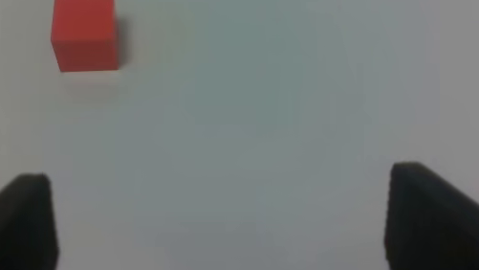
To be level with the red cube, the gripper must still advance 25.8cm.
The arm's lateral step to align the jaws with the red cube is 7.4cm to the left.
